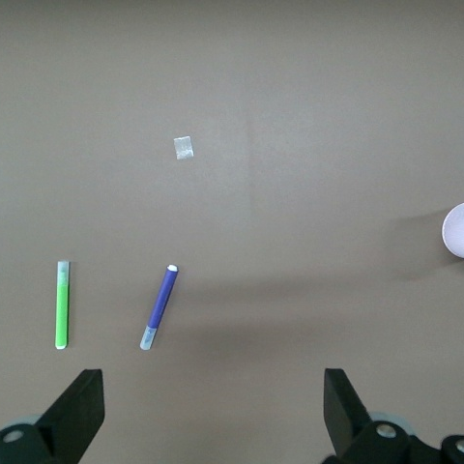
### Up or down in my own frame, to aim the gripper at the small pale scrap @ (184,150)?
Shift up.

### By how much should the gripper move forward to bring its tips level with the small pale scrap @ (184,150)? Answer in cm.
Approx. 38.3 cm.

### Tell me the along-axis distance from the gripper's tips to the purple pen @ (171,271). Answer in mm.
About 373 mm along the axis.

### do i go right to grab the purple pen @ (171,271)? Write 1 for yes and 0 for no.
0

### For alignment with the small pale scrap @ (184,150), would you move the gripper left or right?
Easy: left.

